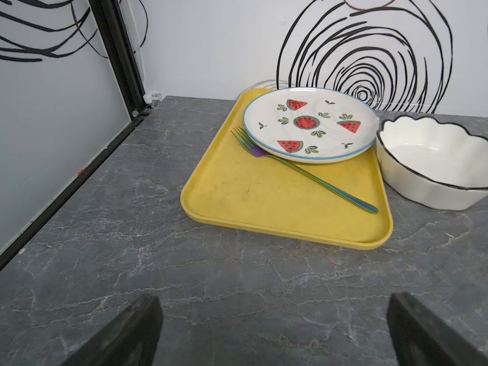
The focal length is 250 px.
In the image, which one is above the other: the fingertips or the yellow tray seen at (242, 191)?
the yellow tray seen at (242, 191)
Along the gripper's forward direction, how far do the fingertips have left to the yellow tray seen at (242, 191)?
0.179 m
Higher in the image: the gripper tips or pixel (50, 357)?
the gripper tips
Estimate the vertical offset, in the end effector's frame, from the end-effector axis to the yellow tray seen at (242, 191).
down: 0.068 m
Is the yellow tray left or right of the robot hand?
left
